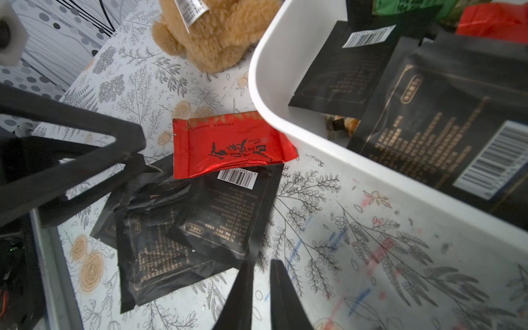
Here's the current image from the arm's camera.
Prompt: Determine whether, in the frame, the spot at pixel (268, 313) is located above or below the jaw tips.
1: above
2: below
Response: 2

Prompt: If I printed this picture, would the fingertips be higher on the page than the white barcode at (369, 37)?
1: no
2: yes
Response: 1

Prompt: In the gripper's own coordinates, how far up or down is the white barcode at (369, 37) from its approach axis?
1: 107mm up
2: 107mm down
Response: 1

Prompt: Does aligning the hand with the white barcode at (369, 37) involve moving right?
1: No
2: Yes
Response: 2

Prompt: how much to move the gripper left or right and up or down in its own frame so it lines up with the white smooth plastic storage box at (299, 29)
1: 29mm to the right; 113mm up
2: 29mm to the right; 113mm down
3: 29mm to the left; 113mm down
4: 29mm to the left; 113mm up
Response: 1

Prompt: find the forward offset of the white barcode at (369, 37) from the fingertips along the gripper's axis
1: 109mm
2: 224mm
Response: 1

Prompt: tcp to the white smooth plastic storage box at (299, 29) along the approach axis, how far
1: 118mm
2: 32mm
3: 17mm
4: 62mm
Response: 1

